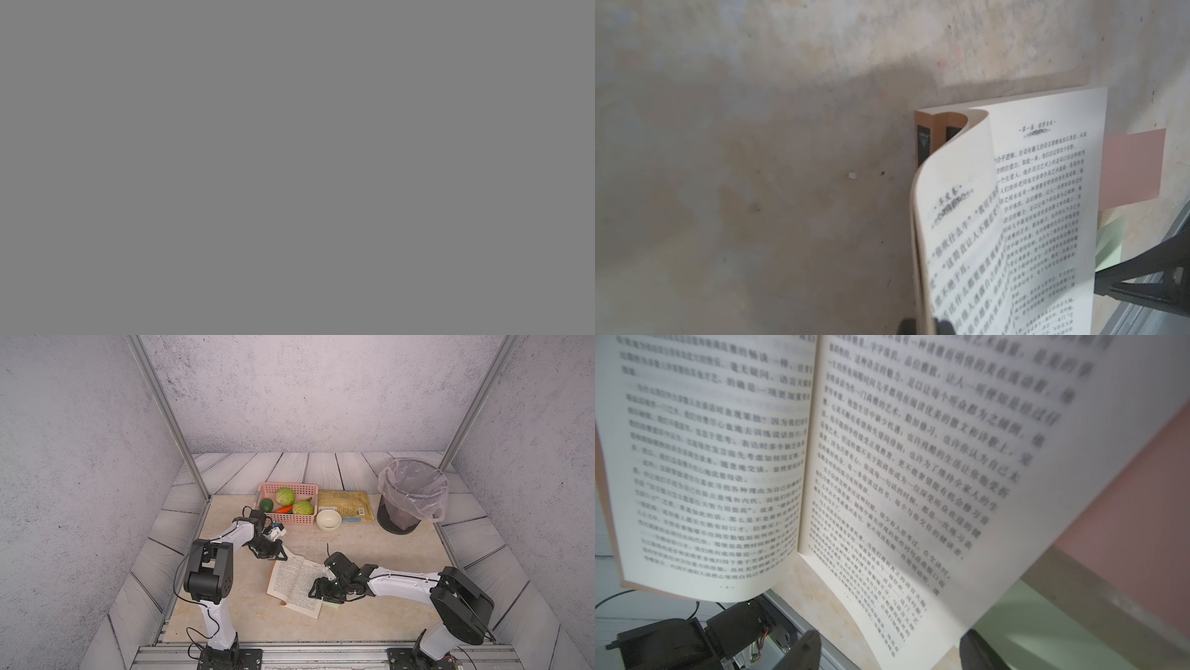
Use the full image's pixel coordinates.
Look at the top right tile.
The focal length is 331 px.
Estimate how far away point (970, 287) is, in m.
0.108
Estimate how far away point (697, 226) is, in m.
0.103
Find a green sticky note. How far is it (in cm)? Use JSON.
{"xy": [1111, 249], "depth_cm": 30.7}
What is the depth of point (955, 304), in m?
0.099
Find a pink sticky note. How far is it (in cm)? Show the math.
Position in the image: (1132, 166)
Endpoints: (1130, 203), (1134, 133)
Span in pixels = √((1134 - 1130)² + (203 - 133)²) = 70 px
Real span ≈ 5.0 cm
Depth = focal length · real span / span in pixels = 331 · 5.0 / 70 = 23.6 cm
